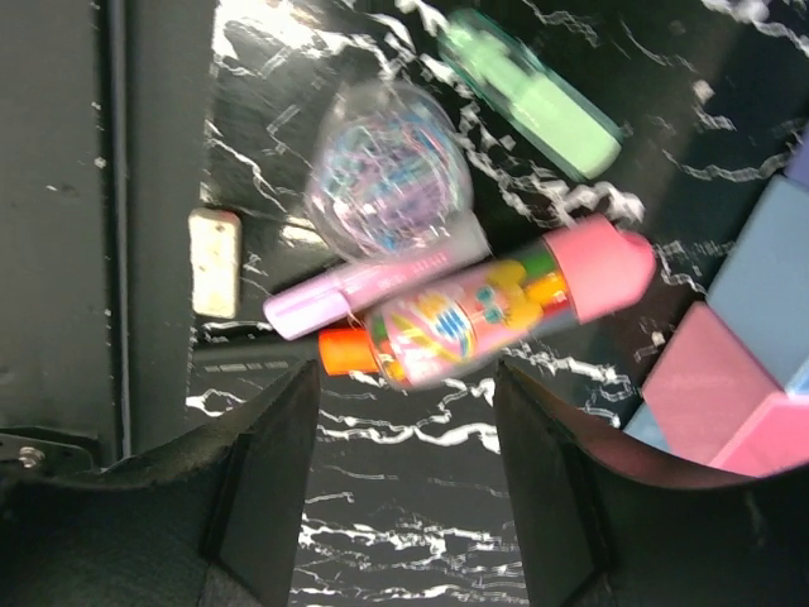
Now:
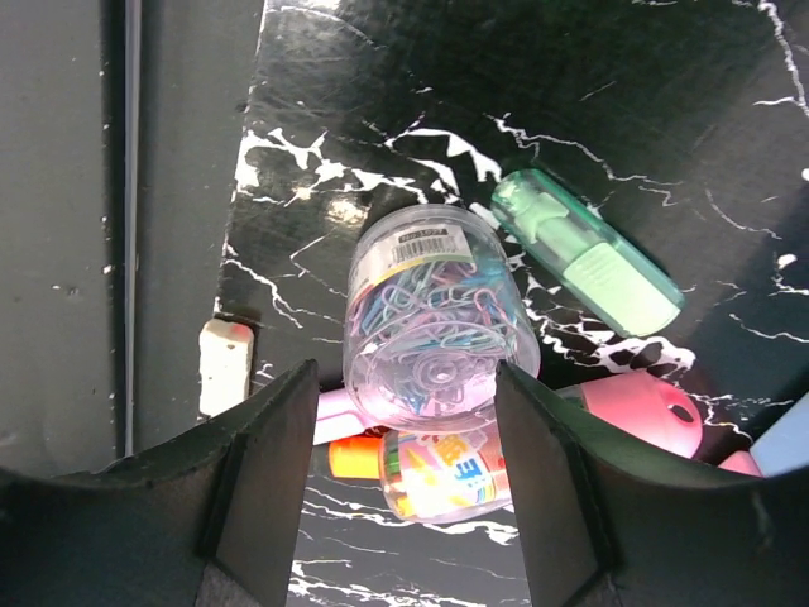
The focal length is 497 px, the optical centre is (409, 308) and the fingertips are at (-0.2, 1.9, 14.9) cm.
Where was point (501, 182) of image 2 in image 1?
[447, 28]
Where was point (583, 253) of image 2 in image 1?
[526, 91]
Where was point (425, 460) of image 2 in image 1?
[408, 319]
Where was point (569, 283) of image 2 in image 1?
[518, 123]
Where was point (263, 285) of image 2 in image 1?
[246, 165]
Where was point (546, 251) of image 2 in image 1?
[494, 92]
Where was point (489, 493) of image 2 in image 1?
[472, 344]
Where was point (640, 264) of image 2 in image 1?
[577, 98]
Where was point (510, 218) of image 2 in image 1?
[458, 62]
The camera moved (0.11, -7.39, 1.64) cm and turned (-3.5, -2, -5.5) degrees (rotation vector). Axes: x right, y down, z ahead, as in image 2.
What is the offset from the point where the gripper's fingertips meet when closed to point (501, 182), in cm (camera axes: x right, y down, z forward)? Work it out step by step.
Match in image 1: (447, 28)
Lens distortion: small
Without the rotation = (447, 28) rotated by (3.5, 2, 5.5) degrees = (496, -9)
Shift in y = -9 − 182 = -191 px
Pixels from centre = -9 − 308 = -317 px
Depth = (focal length × move down − pixels from centre × move ahead) / shift = (497 × (-7.39) − (-317) × 1.64) / (-191) = (-3672.83 − (-519.88)) / (-191) = -3152.95 / (-191) = 16.5 cm
Right of the camera = (x − centre x) × depth / focal length = (501 − 409) × 16.5 / 497 = 3.1 cm
Down from the camera = (y − centre y) × depth / focal length = (182 − 308) × 16.5 / 497 = -4.2 cm
From the fingertips = (right, down, depth) − fingertips = (3.1, -4.2, 16.5) − (-0.2, 1.9, 14.9) = (3.3, -6.1, 1.6) cm
Between the fingers? no
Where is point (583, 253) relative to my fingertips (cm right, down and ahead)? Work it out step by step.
Match in image 1: (526, 91)
Lens distortion: small
Without the rotation = (526, 91) rotated by (3.5, 2, 5.5) degrees = (571, 65)
Shift in y = 65 − 253 = -188 px
Pixels from centre = 65 − 308 = -243 px
Depth = (focal length × move down − pixels from centre × move ahead) / shift = (497 × (-7.39) − (-243) × 1.64) / (-188) = (-3672.83 − (-398.52)) / (-188) = -3274.31 / (-188) = 17.4 cm
Right of the camera = (x − centre x) × depth / focal length = (583 − 409) × 17.4 / 497 = 6.1 cm
Down from the camera = (y − centre y) × depth / focal length = (253 − 308) × 17.4 / 497 = -1.9 cm
From the fingertips = (right, down, depth) − fingertips = (6.1, -1.9, 17.4) − (-0.2, 1.9, 14.9) = (6.3, -3.8, 2.5) cm
Between the fingers? no
